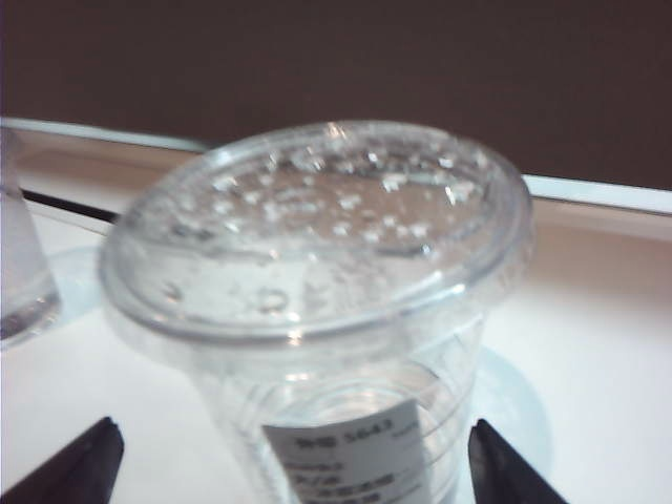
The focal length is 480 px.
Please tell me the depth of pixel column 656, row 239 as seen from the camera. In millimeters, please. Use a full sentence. Relative to the camera, pixel column 656, row 239 sits at a depth of 285 millimeters.
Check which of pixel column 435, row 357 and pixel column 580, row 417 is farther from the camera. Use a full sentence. Of pixel column 435, row 357 and pixel column 580, row 417, the more remote from the camera is pixel column 435, row 357.
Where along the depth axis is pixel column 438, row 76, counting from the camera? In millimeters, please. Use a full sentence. The distance from the camera to pixel column 438, row 76 is 316 millimeters.
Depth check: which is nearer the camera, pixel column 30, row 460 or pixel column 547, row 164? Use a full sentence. Looking at pixel column 30, row 460 and pixel column 547, row 164, what sits nearer the lens is pixel column 30, row 460.
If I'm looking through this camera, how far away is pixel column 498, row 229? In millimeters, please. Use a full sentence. Pixel column 498, row 229 has a depth from the camera of 315 millimeters.
